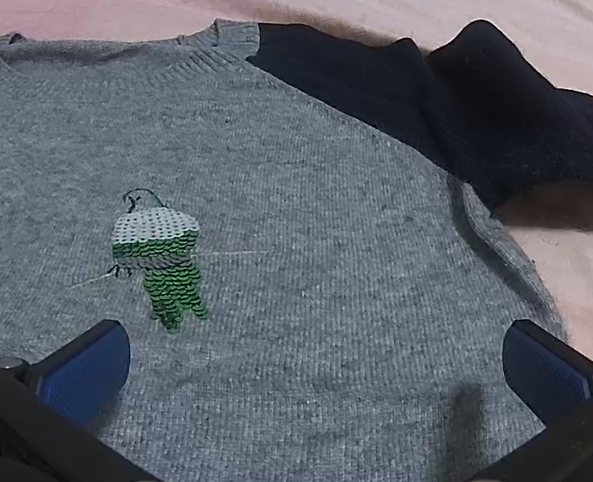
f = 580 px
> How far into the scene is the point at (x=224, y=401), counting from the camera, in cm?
Somewhere near 18.3 cm.
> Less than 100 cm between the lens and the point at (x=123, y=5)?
yes
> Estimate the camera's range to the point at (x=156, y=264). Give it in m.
Roughly 0.232 m from the viewpoint.
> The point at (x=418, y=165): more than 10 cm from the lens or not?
yes
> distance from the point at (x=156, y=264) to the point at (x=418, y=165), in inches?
About 5.4 in.
